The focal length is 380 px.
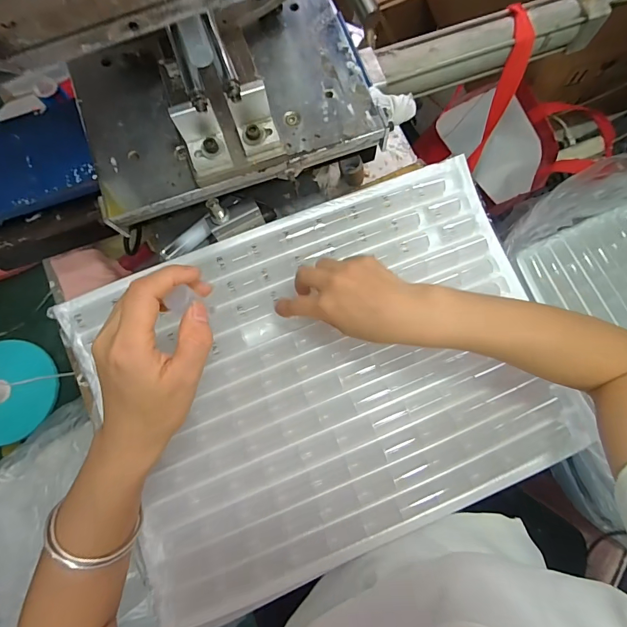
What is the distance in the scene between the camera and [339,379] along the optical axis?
388 millimetres

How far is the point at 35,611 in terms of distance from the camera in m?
0.264

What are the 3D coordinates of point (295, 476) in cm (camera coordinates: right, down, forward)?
(-1.6, 16.0, 37.1)

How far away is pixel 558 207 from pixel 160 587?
0.712 metres

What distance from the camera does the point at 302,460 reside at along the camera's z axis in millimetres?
372

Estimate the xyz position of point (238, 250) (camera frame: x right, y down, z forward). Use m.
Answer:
(-0.078, -0.067, 0.404)

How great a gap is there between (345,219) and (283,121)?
0.116 metres

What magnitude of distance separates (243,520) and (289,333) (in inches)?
7.29

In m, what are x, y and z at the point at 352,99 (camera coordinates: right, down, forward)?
(0.037, -0.193, 0.339)

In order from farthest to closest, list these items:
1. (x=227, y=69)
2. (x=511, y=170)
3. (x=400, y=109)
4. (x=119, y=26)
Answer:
(x=511, y=170)
(x=400, y=109)
(x=227, y=69)
(x=119, y=26)

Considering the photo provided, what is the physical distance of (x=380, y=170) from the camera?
0.558 metres

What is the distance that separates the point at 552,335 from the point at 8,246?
51.4 cm

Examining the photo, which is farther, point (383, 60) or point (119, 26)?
point (383, 60)

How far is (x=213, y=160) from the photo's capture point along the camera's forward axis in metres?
0.315

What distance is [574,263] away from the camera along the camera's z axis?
58.4 centimetres

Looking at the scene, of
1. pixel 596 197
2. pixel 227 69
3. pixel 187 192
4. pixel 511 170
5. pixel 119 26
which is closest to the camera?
pixel 119 26

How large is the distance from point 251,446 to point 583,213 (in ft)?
2.020

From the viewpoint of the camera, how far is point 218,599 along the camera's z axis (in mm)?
353

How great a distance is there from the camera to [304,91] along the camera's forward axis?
0.344 meters

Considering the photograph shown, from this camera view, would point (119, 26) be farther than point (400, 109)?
No

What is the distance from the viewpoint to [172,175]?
332 mm

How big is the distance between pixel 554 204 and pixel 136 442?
2.116 ft

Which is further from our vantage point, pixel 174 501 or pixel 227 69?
pixel 174 501
